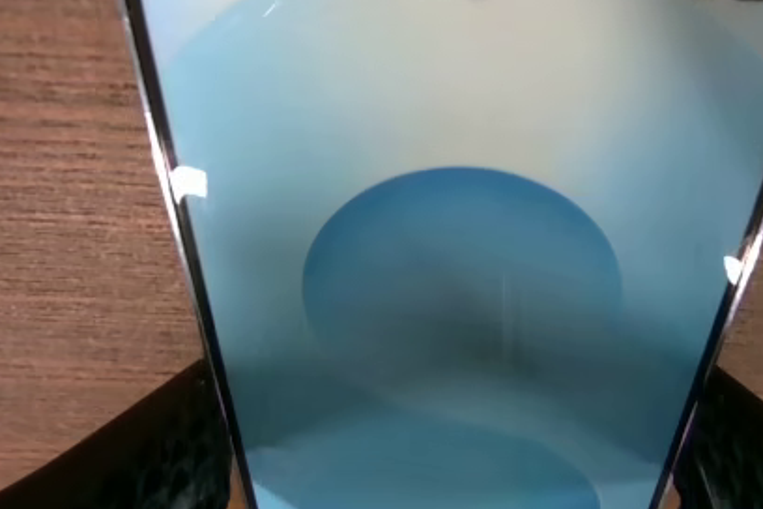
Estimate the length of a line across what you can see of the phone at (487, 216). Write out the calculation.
Real size ≈ 6.9 cm
Opposite edges: (169, 206), (761, 225)
Apparent size = sqrt((761 - 169)^2 + (225 - 206)^2) = 592 px
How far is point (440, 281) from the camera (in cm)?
7.5
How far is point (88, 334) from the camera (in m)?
0.09
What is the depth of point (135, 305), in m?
0.09
